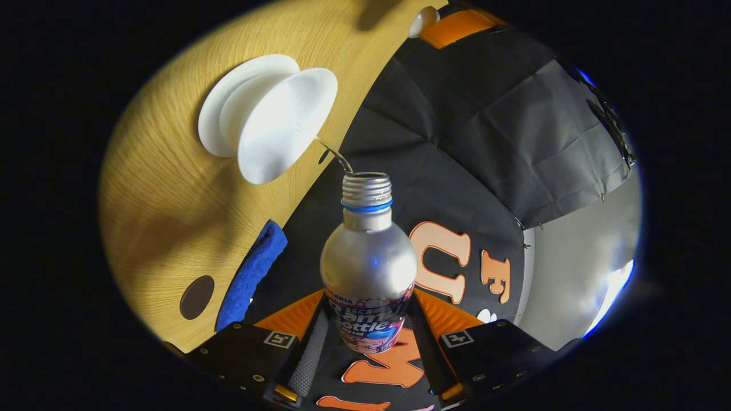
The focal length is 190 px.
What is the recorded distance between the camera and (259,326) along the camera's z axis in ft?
0.237

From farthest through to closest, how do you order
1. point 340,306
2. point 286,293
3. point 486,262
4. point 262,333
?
point 486,262 → point 286,293 → point 340,306 → point 262,333

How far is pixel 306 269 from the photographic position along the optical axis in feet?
1.416

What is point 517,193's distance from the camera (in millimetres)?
754

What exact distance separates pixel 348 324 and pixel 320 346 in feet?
0.094

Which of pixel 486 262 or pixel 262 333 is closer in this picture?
pixel 262 333

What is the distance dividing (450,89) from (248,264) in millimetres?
852

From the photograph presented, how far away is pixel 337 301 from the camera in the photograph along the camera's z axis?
0.323 feet

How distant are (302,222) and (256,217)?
262mm

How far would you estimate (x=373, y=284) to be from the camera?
88 mm

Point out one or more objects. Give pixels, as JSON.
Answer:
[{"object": "water bottle", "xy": [368, 268]}]

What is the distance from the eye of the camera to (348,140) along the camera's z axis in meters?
0.699

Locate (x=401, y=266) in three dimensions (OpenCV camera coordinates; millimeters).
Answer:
(19, 34, 93)

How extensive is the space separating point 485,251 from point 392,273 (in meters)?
0.789

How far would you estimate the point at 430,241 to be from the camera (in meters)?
0.578

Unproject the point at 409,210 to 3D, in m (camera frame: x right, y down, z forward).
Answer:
(0.147, 0.001, 0.613)

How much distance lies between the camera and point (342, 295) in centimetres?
9.3

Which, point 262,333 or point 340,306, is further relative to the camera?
point 340,306
